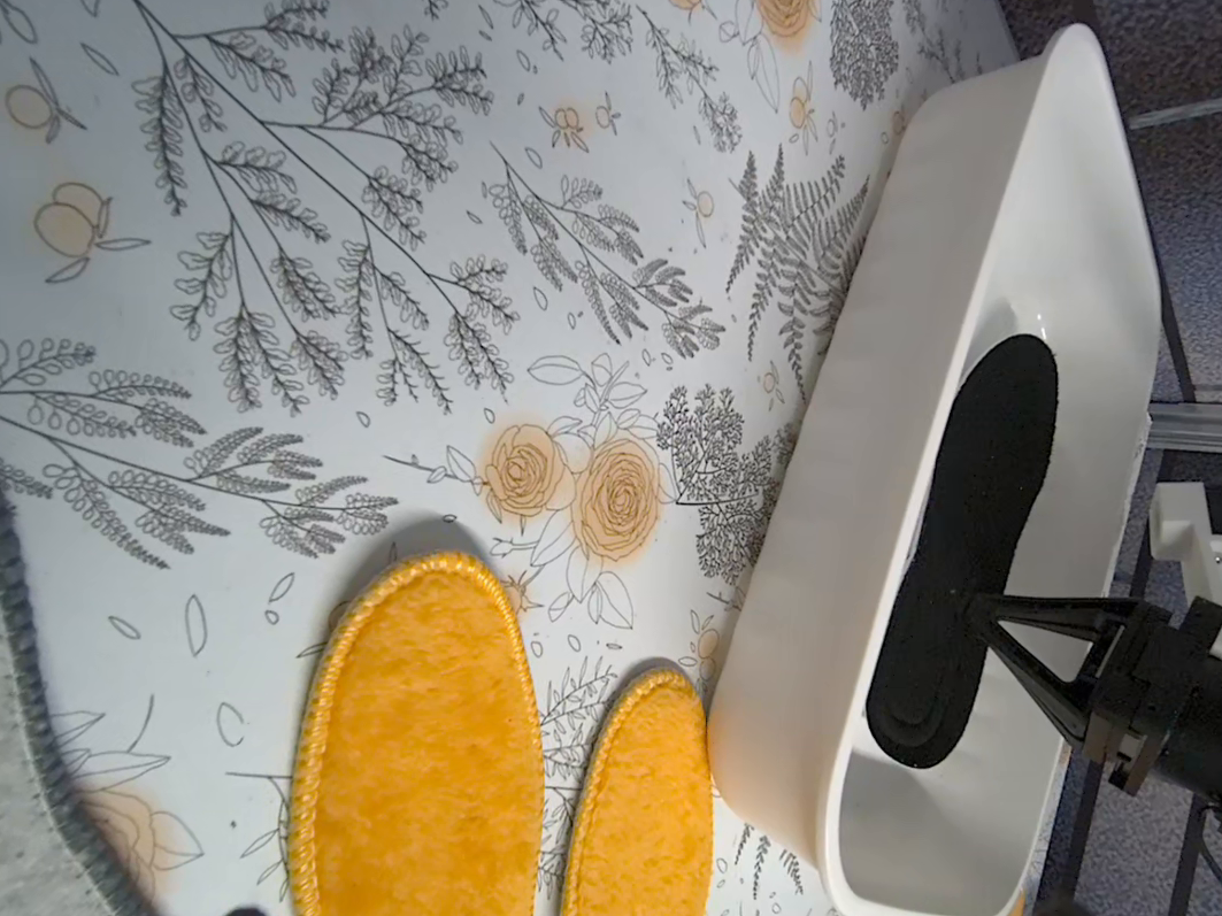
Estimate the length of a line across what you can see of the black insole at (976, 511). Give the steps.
Physical size ≈ 23.8 cm
Edge pixels: (902, 762), (1029, 336)
Size in the image = √((1029 − 902)² + (762 − 336)²) = 445 px
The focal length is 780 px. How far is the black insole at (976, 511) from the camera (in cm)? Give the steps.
Depth = focal length × physical size / size in the image = 780 × 23.8 / 445 = 41.7 cm
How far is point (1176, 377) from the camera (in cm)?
76.4
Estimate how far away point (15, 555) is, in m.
0.14
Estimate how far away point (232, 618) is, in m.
0.18
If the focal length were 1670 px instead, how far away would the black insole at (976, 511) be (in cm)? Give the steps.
Depth = focal length × physical size / size in the image = 1670 × 23.8 / 445 = 89.3 cm
